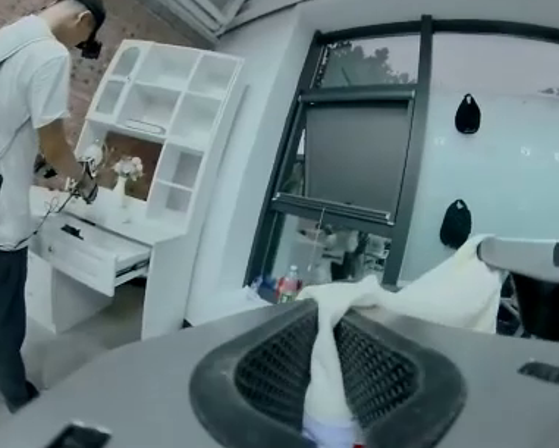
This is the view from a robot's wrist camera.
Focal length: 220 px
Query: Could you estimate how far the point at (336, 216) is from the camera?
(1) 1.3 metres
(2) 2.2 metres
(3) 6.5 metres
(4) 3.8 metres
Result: (1)
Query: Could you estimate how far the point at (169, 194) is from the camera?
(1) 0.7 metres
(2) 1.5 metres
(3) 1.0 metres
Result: (2)
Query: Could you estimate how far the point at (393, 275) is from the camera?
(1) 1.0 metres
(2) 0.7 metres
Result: (1)
